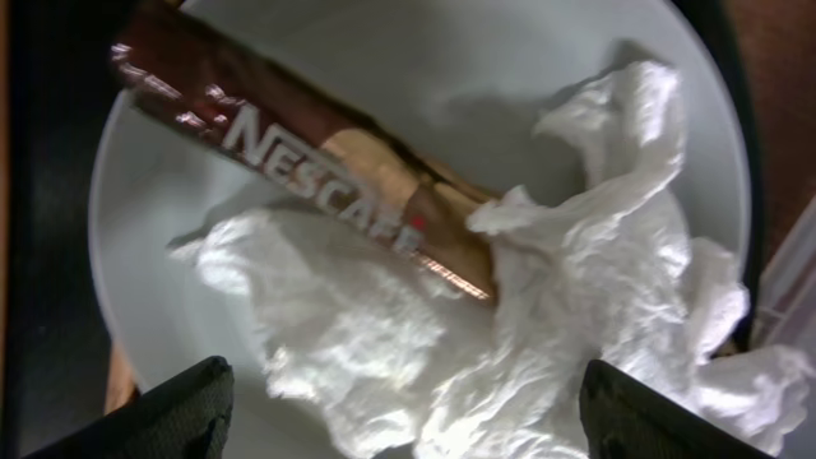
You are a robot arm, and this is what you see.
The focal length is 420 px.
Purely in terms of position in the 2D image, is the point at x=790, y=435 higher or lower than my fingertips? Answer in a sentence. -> In the 2D image, the point at x=790, y=435 appears lower than the fingertips.
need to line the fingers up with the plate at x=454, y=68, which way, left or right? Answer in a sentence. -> To grasp the plate at x=454, y=68, the jaws have to slide right.
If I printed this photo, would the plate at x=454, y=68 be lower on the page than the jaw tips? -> No.
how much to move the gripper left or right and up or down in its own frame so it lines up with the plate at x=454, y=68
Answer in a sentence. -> To center the plate at x=454, y=68 on the tool axis, the gripper moves 0.6 inches right and 2.5 inches up.
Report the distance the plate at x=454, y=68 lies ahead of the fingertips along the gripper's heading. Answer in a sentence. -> The axial distance from the jaws to the plate at x=454, y=68 is 2.4 inches.
